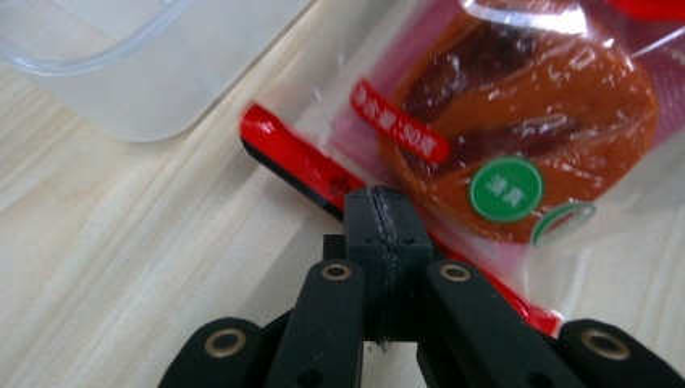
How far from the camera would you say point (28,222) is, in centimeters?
11.9 centimeters.
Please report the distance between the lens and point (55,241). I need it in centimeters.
11.7 centimeters.
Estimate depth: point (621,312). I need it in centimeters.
11.4 centimeters.
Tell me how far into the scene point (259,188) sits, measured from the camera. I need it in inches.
4.9 inches.
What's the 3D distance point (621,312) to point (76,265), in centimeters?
17.9 centimeters.
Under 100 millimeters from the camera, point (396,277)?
Yes.
